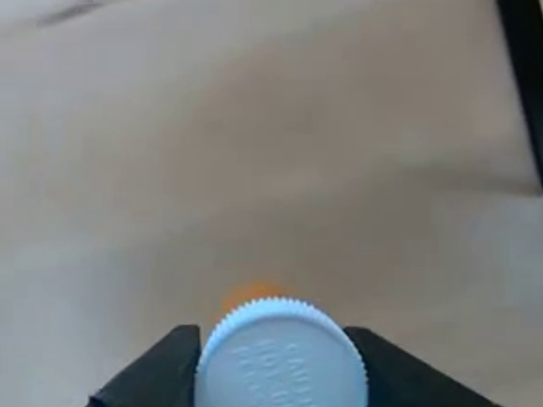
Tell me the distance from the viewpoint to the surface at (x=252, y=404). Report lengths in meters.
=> About 0.092 m.
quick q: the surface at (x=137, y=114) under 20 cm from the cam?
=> Yes
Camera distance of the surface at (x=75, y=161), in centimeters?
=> Somewhere near 17.0 cm.
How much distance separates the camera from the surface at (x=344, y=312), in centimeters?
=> It's about 17.1 cm away.
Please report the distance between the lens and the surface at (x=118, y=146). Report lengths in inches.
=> Depth: 6.7 in.
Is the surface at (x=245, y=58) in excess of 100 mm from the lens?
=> Yes
